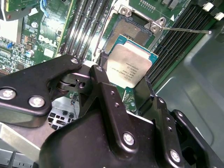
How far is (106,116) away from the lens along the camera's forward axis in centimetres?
7.1

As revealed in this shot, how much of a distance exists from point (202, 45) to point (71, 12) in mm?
179

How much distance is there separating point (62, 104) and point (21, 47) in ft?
0.45

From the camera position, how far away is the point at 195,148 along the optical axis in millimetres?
93

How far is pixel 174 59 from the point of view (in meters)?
0.21

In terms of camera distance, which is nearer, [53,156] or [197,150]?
[53,156]

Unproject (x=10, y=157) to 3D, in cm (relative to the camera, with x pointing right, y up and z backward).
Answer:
(-17.1, -12.5, -23.2)

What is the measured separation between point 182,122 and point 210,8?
13.6 cm

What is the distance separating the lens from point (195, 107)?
6.41 inches

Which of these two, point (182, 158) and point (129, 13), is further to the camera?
point (129, 13)

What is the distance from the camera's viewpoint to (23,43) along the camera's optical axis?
20.0cm

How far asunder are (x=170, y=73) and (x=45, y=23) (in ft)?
0.66

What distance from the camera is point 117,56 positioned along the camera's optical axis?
0.14 meters

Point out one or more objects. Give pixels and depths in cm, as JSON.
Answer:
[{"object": "cpu", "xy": [130, 63], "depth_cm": 14.2}]

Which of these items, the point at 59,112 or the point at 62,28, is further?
the point at 59,112

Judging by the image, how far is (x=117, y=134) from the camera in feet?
0.20

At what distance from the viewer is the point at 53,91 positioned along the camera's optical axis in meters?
0.10

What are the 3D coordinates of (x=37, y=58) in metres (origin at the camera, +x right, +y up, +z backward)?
(-0.115, 0.038, -0.214)
